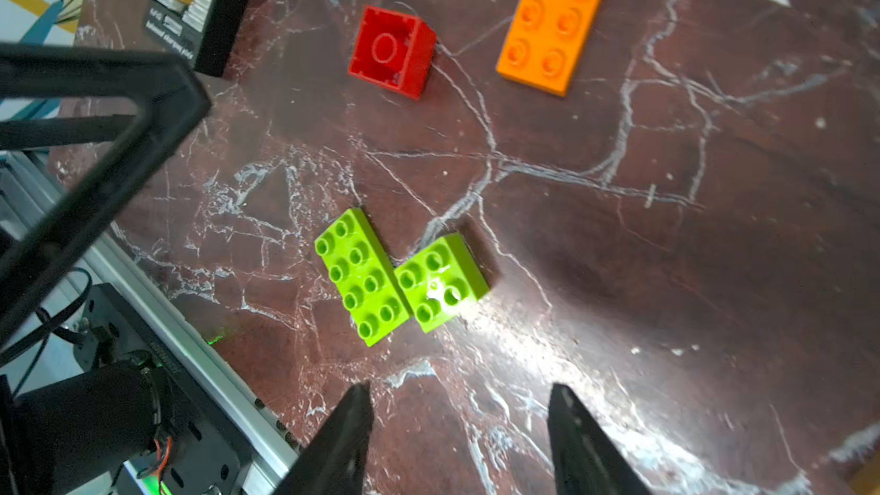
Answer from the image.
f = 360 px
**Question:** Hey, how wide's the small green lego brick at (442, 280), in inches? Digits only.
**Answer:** 1.4

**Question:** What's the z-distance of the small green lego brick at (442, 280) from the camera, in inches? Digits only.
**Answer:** 6.4

